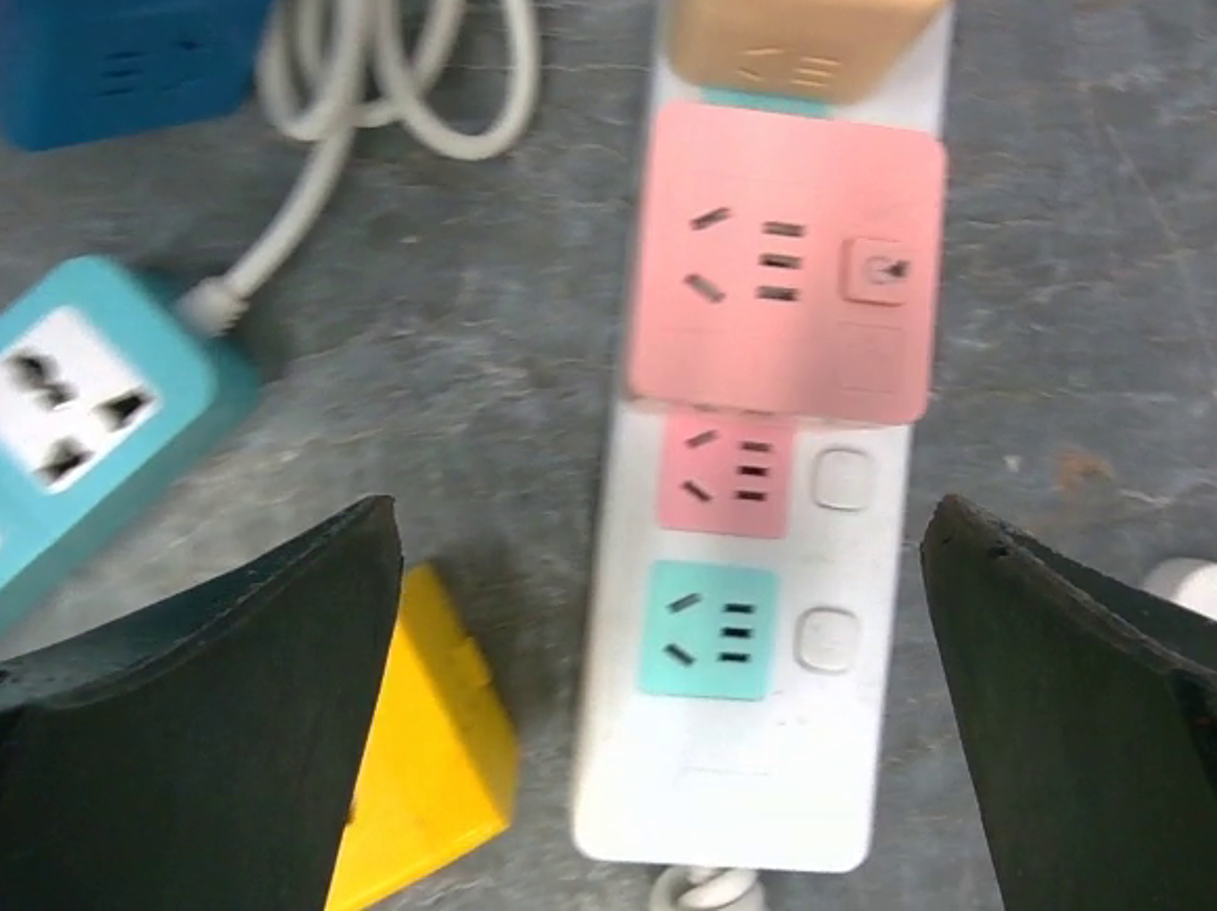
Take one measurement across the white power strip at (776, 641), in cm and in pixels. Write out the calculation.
True size: about 7.8 cm
Edges: (589, 621), (887, 653)
Apparent size = sqrt((887 - 589)^2 + (653 - 621)^2) = 300 px
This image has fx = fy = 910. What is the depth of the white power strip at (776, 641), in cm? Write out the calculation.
Depth = focal length * true size / apparent size = 910 * 7.8 / 300 = 23.7 cm
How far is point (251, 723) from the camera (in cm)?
9.6
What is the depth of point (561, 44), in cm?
26.1
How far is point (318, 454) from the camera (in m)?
0.250
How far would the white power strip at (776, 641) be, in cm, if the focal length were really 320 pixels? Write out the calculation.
Depth = focal length * true size / apparent size = 320 * 7.8 / 300 = 8.3 cm
